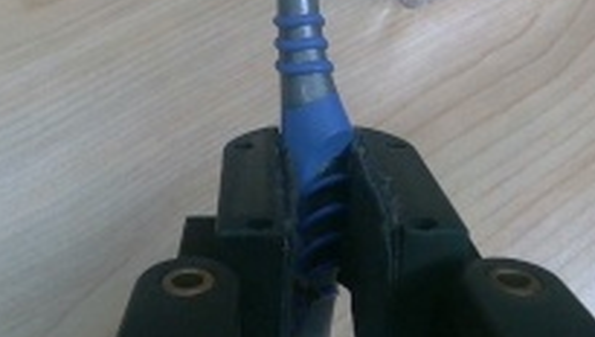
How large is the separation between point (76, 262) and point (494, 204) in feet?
0.428

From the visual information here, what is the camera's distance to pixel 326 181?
102 millimetres

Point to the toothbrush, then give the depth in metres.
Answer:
(303, 59), 0.099 metres

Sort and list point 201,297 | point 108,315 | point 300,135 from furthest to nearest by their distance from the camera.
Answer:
point 108,315, point 300,135, point 201,297

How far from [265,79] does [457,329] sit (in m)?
0.143

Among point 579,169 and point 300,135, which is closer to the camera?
point 300,135

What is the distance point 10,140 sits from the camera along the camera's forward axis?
0.191 metres

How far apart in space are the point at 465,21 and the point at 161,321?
185 millimetres

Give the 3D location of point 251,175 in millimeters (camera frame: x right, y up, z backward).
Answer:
(-7, -1, -92)

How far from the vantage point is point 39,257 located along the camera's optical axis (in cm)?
18.2

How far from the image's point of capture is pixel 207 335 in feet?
0.209

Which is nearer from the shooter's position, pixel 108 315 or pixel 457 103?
pixel 108 315

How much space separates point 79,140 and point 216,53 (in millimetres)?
53

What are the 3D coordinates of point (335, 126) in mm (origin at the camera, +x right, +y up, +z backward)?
(6, 7, -101)

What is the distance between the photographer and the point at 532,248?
20.2cm

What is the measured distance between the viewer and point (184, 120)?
0.655 feet

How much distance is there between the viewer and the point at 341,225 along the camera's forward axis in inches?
4.09

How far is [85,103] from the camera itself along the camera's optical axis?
0.197 meters
